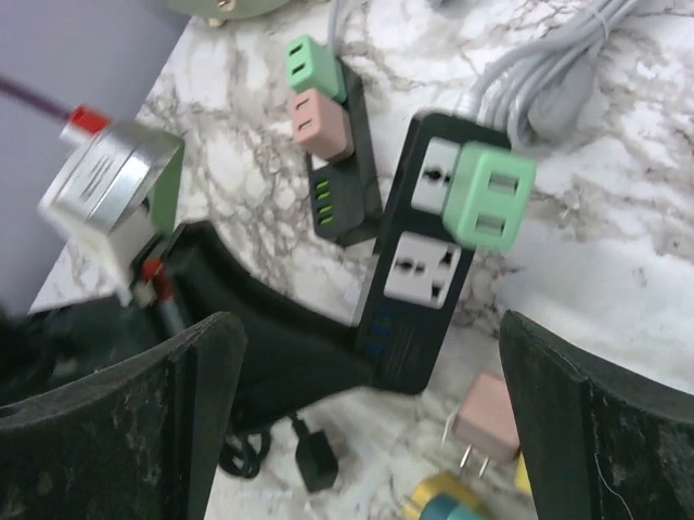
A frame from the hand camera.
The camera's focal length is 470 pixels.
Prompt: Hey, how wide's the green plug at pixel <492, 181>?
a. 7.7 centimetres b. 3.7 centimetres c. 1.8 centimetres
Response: b

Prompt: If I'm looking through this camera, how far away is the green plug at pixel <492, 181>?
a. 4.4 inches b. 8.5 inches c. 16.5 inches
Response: b

